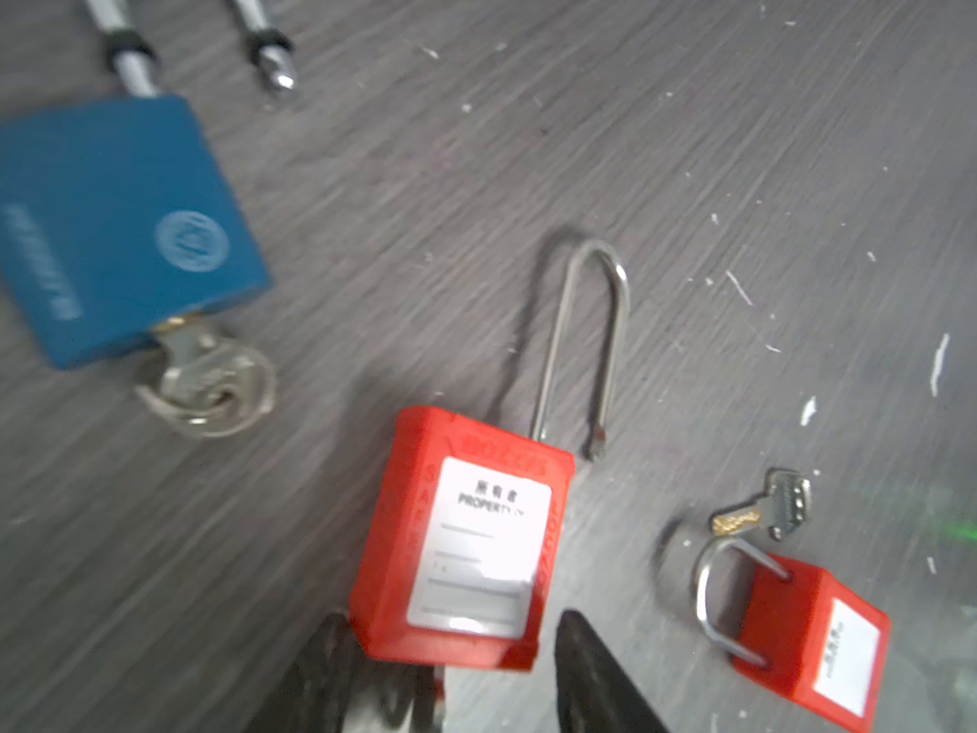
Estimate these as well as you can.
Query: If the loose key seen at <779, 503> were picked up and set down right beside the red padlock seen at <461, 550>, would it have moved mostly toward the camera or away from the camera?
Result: Toward the camera
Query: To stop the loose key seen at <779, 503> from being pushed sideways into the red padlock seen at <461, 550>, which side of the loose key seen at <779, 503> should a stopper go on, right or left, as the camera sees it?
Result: Left
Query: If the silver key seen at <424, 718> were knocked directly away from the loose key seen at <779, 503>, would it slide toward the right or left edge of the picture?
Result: Left
